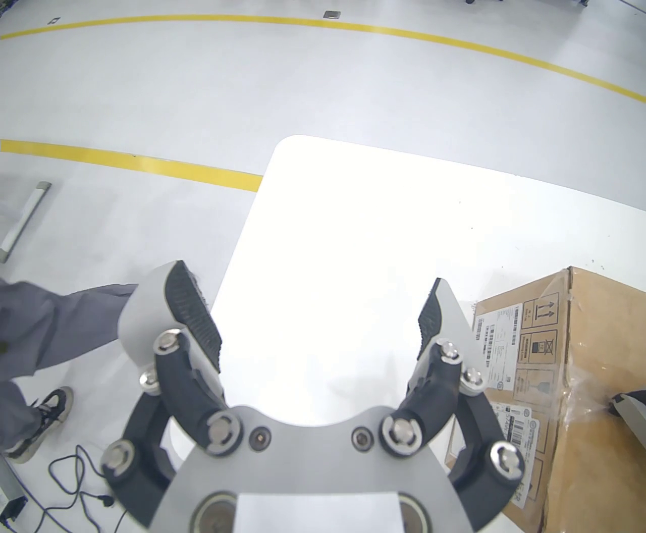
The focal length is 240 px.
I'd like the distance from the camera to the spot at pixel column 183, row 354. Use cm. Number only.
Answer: 7.1
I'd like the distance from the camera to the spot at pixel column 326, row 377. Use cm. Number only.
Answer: 34.7
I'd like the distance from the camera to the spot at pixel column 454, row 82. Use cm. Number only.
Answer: 141.8
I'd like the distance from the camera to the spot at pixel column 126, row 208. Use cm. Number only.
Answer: 117.0
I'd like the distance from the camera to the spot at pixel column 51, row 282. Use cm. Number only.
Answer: 104.7
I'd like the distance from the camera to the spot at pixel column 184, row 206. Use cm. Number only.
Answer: 116.6
